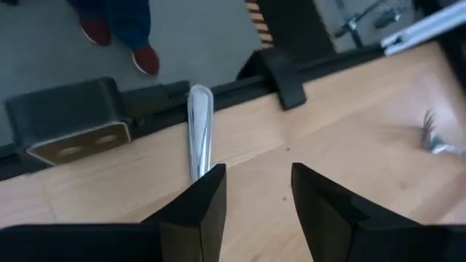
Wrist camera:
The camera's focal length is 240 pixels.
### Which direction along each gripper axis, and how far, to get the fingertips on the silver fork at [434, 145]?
Right by 21.0 centimetres / down by 4.8 centimetres / forward by 14.0 centimetres.

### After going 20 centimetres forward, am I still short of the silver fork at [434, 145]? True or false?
False.

